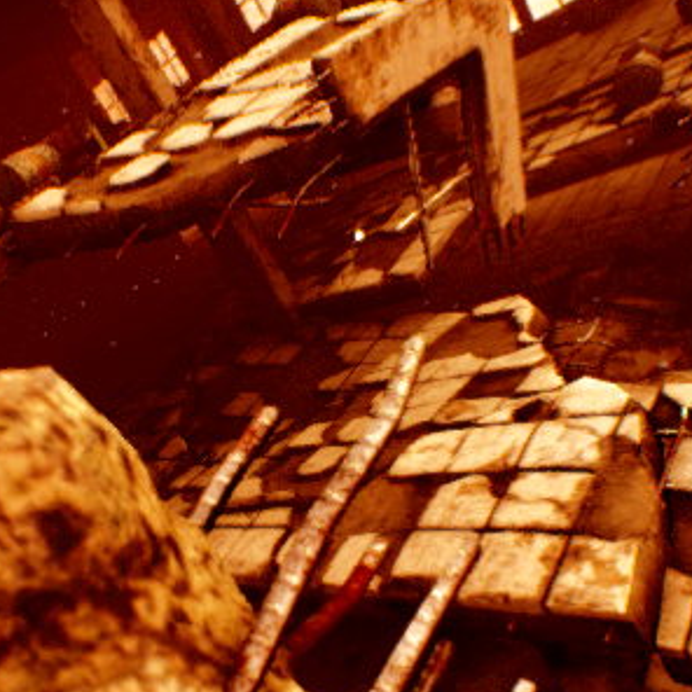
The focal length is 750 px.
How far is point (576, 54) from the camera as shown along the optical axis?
1500 cm

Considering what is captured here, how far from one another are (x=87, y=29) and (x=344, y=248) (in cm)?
494

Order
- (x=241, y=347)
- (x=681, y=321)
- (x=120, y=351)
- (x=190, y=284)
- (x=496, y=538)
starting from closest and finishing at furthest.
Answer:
(x=496, y=538) < (x=681, y=321) < (x=241, y=347) < (x=120, y=351) < (x=190, y=284)

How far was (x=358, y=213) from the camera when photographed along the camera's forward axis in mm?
13801

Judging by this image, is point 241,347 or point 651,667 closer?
point 651,667

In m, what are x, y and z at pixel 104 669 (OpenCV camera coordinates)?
(-0.15, 0.20, 0.43)

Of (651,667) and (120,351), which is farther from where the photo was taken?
(120,351)

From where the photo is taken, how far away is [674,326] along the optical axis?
1035 cm

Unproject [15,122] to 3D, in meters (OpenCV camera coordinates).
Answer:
(-7.45, -4.91, 16.41)

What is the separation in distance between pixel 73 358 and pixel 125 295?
95.8 inches

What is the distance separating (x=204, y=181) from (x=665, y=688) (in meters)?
5.14

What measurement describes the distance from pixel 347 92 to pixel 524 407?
109 inches

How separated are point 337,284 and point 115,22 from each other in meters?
4.30

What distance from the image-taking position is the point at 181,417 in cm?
968

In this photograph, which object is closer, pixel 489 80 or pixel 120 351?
pixel 489 80

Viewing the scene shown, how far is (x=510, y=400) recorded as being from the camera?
6315 millimetres

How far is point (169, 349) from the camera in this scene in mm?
12527

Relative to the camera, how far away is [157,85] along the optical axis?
965 cm

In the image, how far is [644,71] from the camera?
10.5m

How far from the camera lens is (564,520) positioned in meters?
4.61

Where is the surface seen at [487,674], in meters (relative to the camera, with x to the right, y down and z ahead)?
(1.03, 2.48, 5.58)

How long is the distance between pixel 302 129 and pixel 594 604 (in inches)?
138

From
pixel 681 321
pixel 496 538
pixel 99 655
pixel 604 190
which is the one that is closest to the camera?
pixel 99 655
